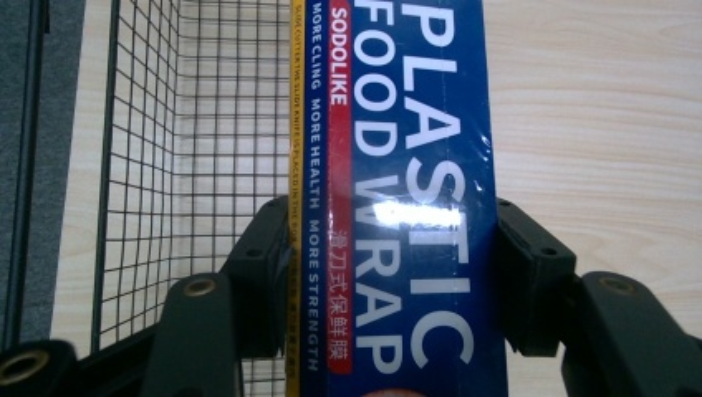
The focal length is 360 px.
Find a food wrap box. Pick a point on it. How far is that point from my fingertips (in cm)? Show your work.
Where the fingertips would meet: at (381, 222), depth ≈ 11.4 cm
Food wrap box: at (393, 334), depth ≈ 7.7 cm
Forward = object depth - fingertip depth = 7.7 - 11.4 = -3.7 cm
Right of the fingertips ≈ -0.1 cm
Down from the fingertips ≈ 2.2 cm
Total distance = sqrt(forward^2 + right^2 + down^2) = sqrt((-3.7)^2 + (-0.1)^2 + 2.2^2) = 4.3 cm
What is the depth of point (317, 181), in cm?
8.2
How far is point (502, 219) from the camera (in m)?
0.087
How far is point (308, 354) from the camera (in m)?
0.076
